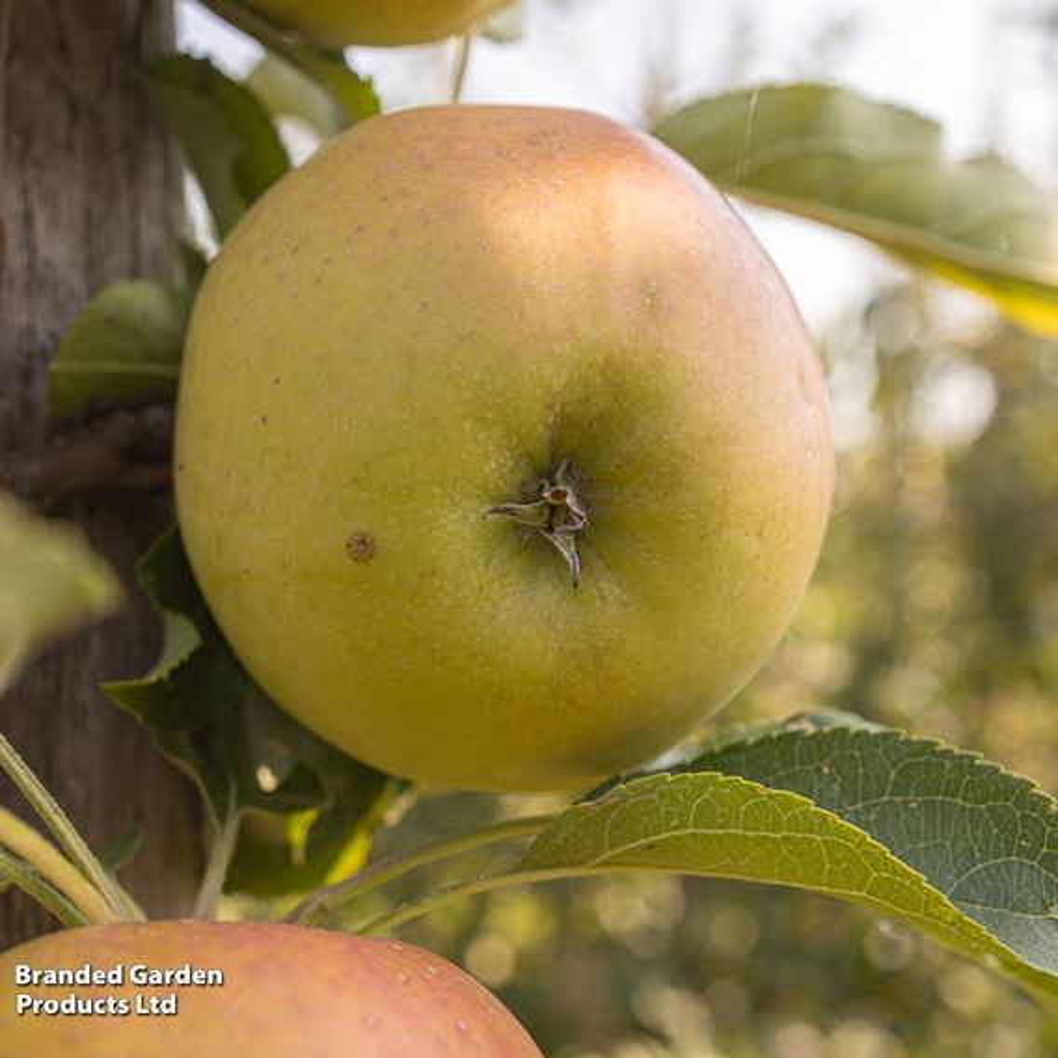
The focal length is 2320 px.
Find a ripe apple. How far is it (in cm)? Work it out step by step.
Location: (500, 447)
Opposite edges: (433, 112), (572, 788)
Span in the image = sqrt((572 - 433)^2 + (788 - 112)^2) = 690 px
True span ≈ 7.9 cm
Depth = focal length * true span / span in the image = 2320 * 7.9 / 690 = 26.6 cm
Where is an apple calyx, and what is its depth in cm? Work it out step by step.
Location: (552, 515)
Opposite edges: (531, 481), (580, 582)
Span in the image = sqrt((580 - 531)^2 + (582 - 481)^2) = 112 px
True span ≈ 1.3 cm
Depth = focal length * true span / span in the image = 2320 * 1.3 / 112 = 26.9 cm
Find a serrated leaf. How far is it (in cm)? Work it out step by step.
Location: (926, 818)
Opposite edges: (759, 732), (1057, 889)
Span in the image = sqrt((1057 - 759)^2 + (889 - 732)^2) = 337 px
True span ≈ 4.0 cm
Depth = focal length * true span / span in the image = 2320 * 4.0 / 337 = 27.5 cm
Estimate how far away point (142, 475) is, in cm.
31.6
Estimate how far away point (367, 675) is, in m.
0.267
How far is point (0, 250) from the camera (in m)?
0.311
